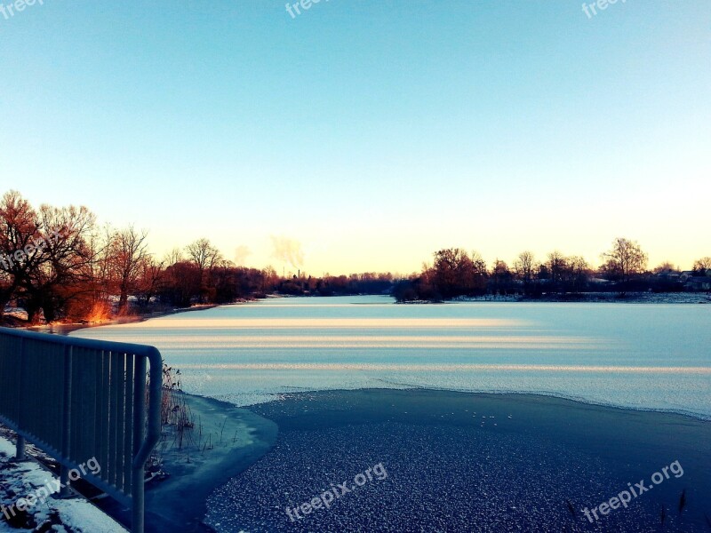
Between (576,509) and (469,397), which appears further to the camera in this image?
(469,397)

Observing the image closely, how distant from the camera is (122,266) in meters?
41.4

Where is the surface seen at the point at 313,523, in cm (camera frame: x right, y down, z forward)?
(-34, 208, 402)

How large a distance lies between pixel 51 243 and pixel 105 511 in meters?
28.4

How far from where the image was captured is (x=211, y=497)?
4.61 metres

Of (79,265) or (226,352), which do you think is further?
(79,265)

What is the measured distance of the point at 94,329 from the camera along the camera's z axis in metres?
25.8

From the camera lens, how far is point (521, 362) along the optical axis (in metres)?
12.6

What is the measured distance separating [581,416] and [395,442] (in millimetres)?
3192

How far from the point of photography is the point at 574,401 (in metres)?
8.46

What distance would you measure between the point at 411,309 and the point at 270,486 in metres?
42.2

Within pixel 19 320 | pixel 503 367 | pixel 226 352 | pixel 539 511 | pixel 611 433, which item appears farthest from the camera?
pixel 19 320

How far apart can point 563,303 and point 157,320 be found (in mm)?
47616

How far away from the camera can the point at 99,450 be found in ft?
10.7

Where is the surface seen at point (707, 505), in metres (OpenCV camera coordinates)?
(3.06, 2.07, 4.32)

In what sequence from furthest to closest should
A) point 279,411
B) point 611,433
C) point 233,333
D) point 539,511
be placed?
point 233,333 → point 279,411 → point 611,433 → point 539,511

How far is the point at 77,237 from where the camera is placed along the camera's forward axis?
29500 mm

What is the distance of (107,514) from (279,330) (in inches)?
753

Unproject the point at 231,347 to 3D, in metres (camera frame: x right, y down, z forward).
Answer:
(-4.02, 2.64, 16.14)

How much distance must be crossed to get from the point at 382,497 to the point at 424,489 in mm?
434

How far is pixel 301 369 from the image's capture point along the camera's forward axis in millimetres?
11672

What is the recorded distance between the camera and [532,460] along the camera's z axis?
5.46m

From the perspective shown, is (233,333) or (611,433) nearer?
(611,433)
